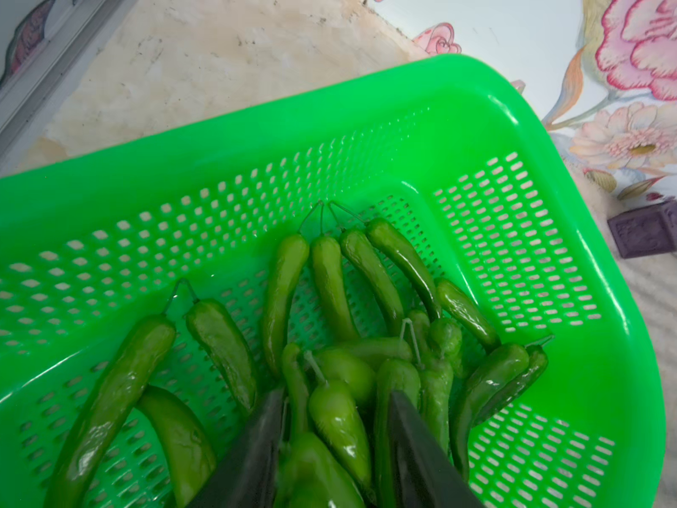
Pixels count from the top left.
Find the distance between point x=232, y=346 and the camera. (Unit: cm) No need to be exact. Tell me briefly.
From where the picture was taken, point x=232, y=346 is about 15 centimeters away.
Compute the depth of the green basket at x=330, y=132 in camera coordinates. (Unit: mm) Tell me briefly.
Along the camera's viewing axis, the green basket at x=330, y=132 is 133 millimeters out.
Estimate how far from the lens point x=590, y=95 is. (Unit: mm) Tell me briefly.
Relative to the camera, point x=590, y=95 sits at a depth of 305 millimeters.
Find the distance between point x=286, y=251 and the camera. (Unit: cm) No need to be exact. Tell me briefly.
Along the camera's viewing axis, point x=286, y=251 is 17 centimeters out.
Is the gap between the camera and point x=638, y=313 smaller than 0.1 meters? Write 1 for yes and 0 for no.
0
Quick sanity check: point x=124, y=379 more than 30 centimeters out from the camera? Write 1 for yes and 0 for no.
0
